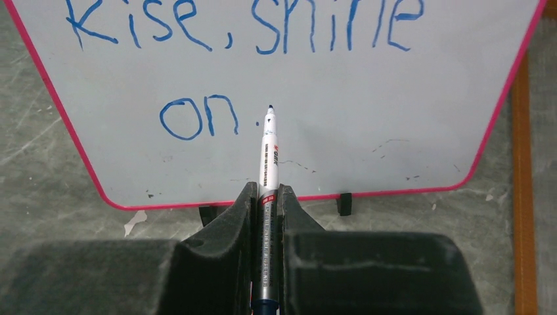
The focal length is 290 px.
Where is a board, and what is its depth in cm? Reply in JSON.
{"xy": [381, 75], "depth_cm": 25.4}
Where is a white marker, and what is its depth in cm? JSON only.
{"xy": [265, 281], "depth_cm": 9.9}
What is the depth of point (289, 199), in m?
0.12
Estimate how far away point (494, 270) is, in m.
0.33
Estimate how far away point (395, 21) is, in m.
0.23
